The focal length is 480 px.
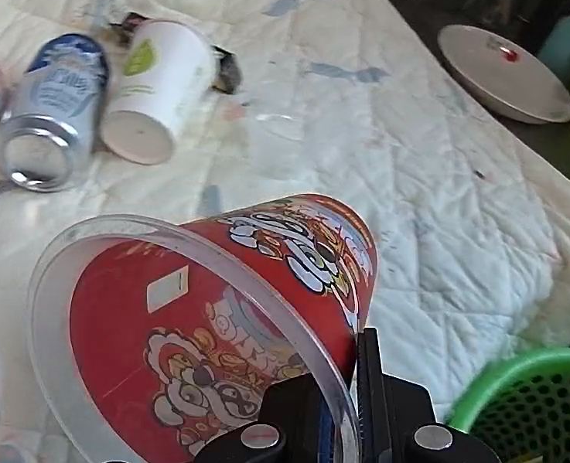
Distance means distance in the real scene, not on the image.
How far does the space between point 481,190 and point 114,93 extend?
0.29m

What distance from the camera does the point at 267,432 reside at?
0.08 meters

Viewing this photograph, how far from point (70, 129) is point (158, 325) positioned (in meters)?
0.17

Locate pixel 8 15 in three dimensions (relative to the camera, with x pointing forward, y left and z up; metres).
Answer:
(0.352, 0.261, 0.192)

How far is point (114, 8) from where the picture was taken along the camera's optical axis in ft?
1.27

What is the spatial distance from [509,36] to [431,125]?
1.278 feet

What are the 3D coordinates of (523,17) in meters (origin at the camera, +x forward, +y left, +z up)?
(0.633, -0.370, 0.343)

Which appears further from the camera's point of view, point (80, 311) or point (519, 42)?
point (519, 42)

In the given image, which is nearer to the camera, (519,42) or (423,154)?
(423,154)

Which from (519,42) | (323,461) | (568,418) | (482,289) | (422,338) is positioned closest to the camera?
(323,461)

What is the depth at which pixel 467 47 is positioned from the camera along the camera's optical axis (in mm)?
527

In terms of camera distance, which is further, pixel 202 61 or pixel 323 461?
pixel 202 61

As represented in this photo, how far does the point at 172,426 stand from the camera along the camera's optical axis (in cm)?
14.6

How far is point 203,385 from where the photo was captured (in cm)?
14.8

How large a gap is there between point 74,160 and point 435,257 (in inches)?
9.69

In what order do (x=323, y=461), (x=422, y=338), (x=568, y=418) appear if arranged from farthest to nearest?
(x=568, y=418) > (x=422, y=338) > (x=323, y=461)

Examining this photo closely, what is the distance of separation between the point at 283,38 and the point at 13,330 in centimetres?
35.2

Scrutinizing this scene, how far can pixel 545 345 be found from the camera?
361 millimetres

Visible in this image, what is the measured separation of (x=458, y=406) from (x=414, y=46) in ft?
1.18

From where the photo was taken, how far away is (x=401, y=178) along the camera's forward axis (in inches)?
14.33

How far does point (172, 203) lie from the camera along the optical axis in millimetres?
306

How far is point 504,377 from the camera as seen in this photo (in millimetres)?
313

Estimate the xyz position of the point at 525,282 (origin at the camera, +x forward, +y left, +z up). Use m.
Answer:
(0.329, -0.181, -0.040)
